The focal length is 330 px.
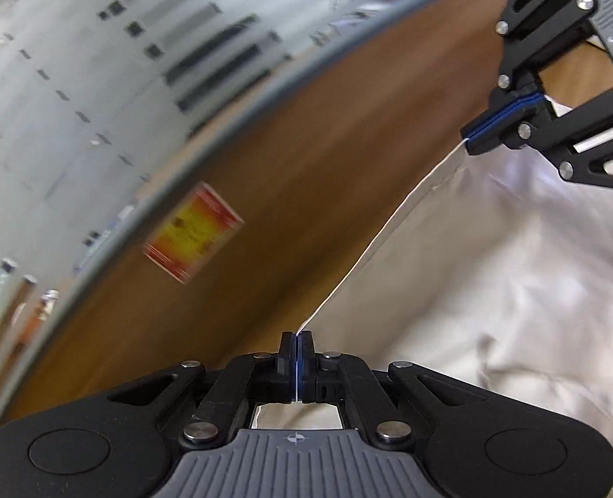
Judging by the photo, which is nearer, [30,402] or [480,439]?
[480,439]

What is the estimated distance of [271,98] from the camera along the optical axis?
0.246m

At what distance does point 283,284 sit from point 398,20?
310 mm

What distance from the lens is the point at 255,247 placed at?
28.7 cm

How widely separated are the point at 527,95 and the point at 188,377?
0.569 ft

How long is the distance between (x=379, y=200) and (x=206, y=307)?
0.689 ft

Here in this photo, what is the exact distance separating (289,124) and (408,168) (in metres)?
0.163

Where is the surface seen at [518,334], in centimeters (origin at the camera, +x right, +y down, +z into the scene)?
(15.1, 5.7, 19.3)

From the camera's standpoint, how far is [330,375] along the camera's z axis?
0.103 m

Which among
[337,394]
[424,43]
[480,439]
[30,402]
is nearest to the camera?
[480,439]

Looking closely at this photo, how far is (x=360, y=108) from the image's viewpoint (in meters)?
0.294

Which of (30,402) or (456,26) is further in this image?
(456,26)

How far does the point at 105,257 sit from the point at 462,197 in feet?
1.038

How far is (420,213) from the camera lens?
0.309m

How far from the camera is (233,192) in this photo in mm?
257

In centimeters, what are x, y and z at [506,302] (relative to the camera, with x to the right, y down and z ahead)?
(14.9, 3.7, 21.2)

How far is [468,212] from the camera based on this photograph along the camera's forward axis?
28.0cm

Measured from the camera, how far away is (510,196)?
0.266m

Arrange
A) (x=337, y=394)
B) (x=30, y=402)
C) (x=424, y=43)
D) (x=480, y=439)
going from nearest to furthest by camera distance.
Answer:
(x=480, y=439) → (x=337, y=394) → (x=30, y=402) → (x=424, y=43)

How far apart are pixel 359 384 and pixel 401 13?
371 mm

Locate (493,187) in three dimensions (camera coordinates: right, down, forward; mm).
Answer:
(181, -62, 282)

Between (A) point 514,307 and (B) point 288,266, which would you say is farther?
(B) point 288,266

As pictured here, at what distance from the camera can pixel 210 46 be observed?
3.591 ft
